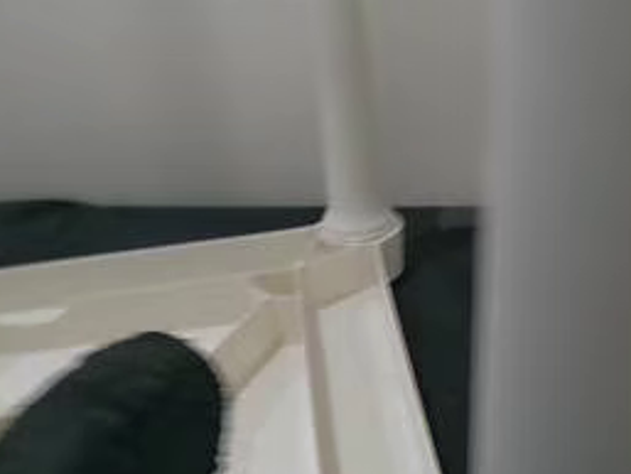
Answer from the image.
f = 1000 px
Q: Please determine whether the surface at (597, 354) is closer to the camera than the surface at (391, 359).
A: Yep
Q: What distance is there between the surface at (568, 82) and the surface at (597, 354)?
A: ~0.019 m
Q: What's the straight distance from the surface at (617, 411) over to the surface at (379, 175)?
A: roughly 0.611 m
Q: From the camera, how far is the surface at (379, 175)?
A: About 0.678 m.
